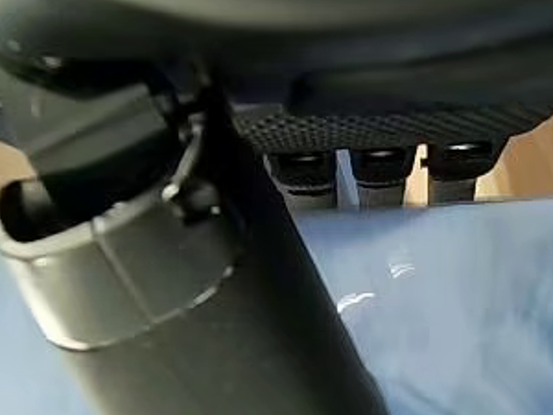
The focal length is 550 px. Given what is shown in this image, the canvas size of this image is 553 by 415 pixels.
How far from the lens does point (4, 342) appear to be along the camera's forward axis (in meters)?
0.12

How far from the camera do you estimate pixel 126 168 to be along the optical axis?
6.6cm

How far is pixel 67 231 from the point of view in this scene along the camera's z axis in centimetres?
6.5

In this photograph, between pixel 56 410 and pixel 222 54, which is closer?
pixel 222 54

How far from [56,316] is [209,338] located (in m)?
0.02

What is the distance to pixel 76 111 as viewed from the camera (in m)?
0.06

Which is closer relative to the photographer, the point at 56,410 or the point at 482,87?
the point at 482,87

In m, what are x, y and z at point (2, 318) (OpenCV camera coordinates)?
(-0.060, 0.025, 0.123)

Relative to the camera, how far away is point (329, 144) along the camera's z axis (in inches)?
3.23

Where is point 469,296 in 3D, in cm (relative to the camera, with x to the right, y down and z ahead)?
(4.3, 2.0, 12.0)

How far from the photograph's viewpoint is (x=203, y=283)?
0.217ft

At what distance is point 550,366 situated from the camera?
4.71 inches

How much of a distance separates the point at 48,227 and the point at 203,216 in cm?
2.0

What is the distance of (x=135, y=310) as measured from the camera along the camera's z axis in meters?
0.07

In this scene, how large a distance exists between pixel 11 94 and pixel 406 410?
9.9cm

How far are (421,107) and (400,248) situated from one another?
2.28 inches

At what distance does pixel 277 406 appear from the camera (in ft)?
0.23

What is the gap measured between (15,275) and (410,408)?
90mm

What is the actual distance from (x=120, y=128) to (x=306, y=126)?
2.4 centimetres

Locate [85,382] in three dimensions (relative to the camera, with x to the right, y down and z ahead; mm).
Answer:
(-25, 23, 73)
